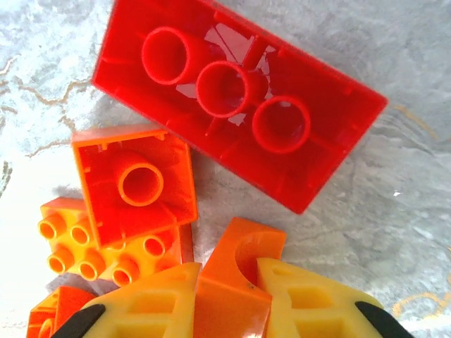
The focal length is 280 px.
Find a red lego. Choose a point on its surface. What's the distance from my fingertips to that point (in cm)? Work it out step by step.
Where the fingertips would meet: at (229, 273), depth ≈ 9.3 cm
Red lego: at (160, 75), depth ≈ 6.8 cm
Ahead = object depth - fingertip depth = 6.8 - 9.3 = -2.5 cm
Right of the fingertips ≈ -1.7 cm
Down from the fingertips ≈ -5.9 cm
Straight-line distance = √(ahead² + right² + down²) = √((-2.5)² + (-1.7)² + (-5.9)²) = 6.6 cm
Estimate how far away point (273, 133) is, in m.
0.070
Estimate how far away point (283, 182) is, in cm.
6.9
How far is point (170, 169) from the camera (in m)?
0.087
